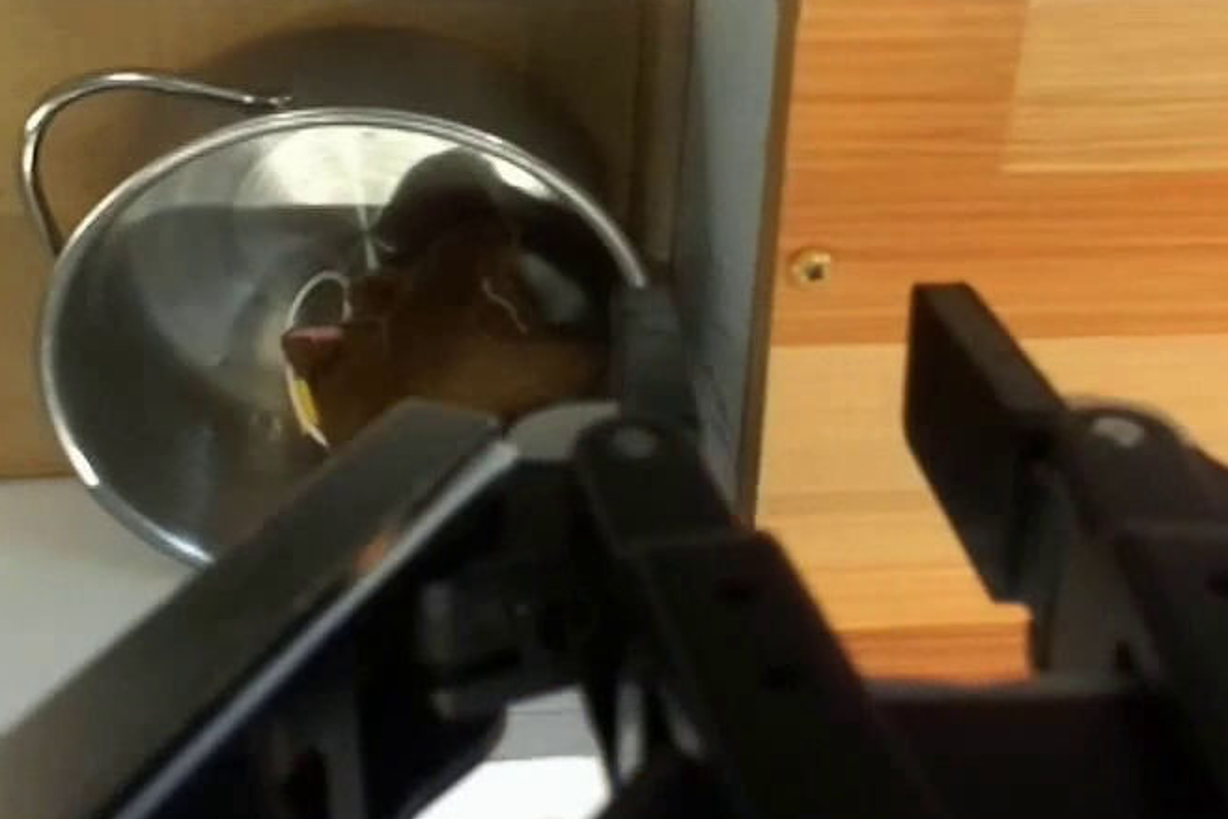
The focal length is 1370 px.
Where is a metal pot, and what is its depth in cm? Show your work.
Position in the image: (206, 247)
Edges: (39, 383), (518, 80)
Apparent span = sqrt((518 - 39)^2 + (383 - 80)^2) = 567 px
Real span: about 11.0 cm
Distance = focal length * real span / apparent span = 1370 * 11.0 / 567 = 26.6 cm
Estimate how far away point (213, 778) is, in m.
0.087
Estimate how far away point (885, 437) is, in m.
0.238
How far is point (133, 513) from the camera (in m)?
0.270
